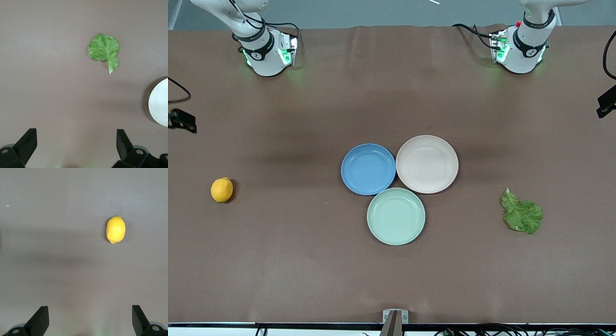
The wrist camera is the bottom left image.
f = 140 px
Q1. please estimate depth for the yellow lemon at (116, 230)
Give it in cm. Round it. Answer in a sentence.
A1. It's about 45 centimetres away.

Q2. Determine whether the yellow lemon at (116, 230) is wider than 15 centimetres. Reply YES or NO.
A2. NO.

Q3. What's the distance from my viewpoint to the bare brown table at (55, 212)? Give it in cm. Round it. Tell me briefly.
A3. Somewhere near 47 centimetres.

